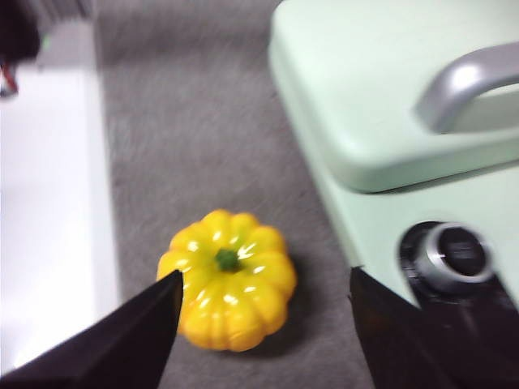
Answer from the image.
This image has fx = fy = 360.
In the gripper's forward direction, the gap from the tips to the lid measures 11 centimetres.
The lid lies to the gripper's right.
In the gripper's camera frame, the direction toward the lid is up.
To bring the tool in line with the glossy yellow-orange pumpkin, nudge it left.
In this image, the depth of the glossy yellow-orange pumpkin is roughly 20 centimetres.
